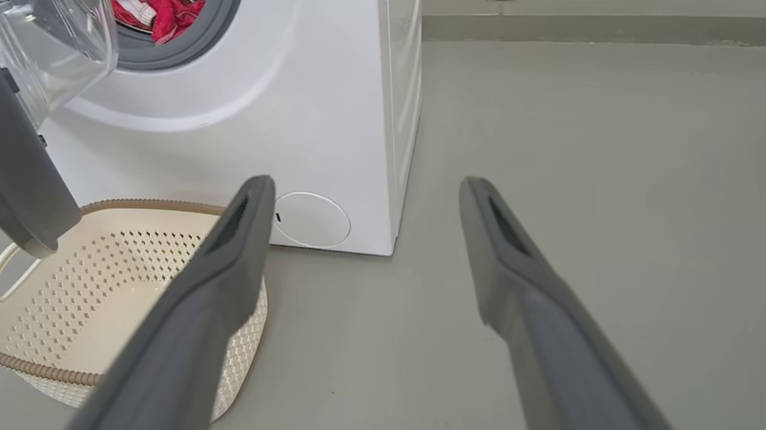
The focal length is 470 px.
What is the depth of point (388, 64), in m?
0.514
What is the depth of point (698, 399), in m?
0.497
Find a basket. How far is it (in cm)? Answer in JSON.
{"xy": [49, 330], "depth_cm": 59.7}
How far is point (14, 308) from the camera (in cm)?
55.3
